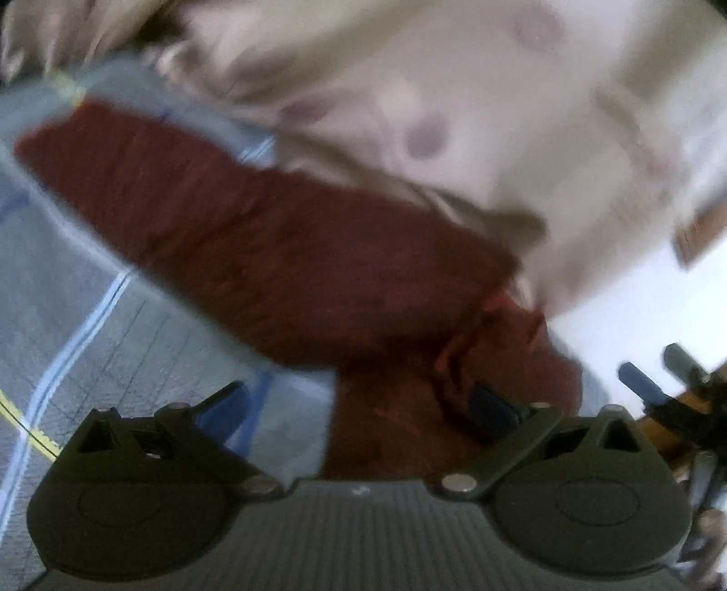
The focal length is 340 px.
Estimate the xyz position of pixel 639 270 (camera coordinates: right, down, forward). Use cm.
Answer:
(50.8, -5.4, 45.1)

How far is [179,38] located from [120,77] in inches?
3.45

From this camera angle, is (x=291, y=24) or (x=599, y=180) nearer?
(x=291, y=24)

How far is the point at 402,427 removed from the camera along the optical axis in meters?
0.21

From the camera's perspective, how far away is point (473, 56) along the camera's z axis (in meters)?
0.32

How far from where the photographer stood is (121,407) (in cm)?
12.2

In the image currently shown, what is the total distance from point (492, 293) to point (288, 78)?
11.15 inches

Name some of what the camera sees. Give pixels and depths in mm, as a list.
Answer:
- white wall [636,318]: 514 mm
- beige curtain [455,114]: 377 mm
- small dark red knitted sweater [291,264]: 191 mm
- grey checked bedsheet [91,328]: 129 mm

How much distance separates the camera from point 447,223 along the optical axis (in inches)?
8.94

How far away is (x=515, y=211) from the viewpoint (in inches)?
16.01

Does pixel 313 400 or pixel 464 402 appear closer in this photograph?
pixel 313 400

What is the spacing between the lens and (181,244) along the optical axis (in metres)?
0.18

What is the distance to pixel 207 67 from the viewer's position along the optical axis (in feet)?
0.83

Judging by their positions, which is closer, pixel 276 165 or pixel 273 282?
pixel 273 282

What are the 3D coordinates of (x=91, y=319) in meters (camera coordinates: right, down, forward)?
(-0.137, 0.010, 0.131)

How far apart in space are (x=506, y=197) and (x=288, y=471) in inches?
16.00

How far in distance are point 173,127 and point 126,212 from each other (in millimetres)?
85

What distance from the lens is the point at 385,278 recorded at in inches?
7.96
